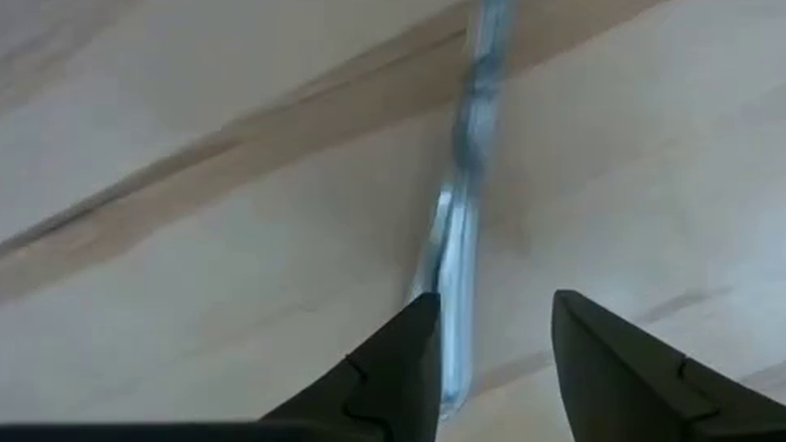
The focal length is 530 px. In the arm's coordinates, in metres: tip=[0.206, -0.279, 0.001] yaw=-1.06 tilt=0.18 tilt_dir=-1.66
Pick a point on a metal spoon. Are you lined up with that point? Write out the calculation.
Metal spoon: pixel (467, 166)
Going straight down, the gripper lands at: (489, 270)
Error right in the image ≈ -0.005 m
Error up in the image ≈ 0.027 m
Image right, in the arm's axes = (cos(yaw), sin(yaw)) = (cos(-1.06), sin(-1.06)) = (0.489, -0.872)
Image up, in the arm's axes = (-sin(yaw), cos(yaw)) = (0.872, 0.489)
Move = error right × image right + error up × image up = -0.005 × (0.489, -0.872) + 0.027 × (0.872, 0.489) = (0.021, 0.018) m
New position = tip + move = (0.206, -0.279) + (0.021, 0.018) = (0.227, -0.261) m
Distance to move = √(0.021² + 0.018²) = 0.028 m
Lined up (within 0.02 m)? 0.028 ≥ 0.02, so no
